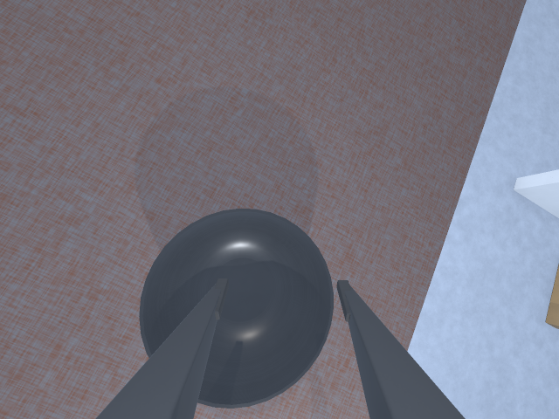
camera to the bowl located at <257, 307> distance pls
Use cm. ~27.7 cm
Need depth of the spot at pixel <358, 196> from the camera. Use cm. ~32.4 cm
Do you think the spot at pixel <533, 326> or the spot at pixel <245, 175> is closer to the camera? the spot at pixel <245, 175>
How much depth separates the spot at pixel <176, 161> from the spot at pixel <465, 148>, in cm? ~8.7 cm
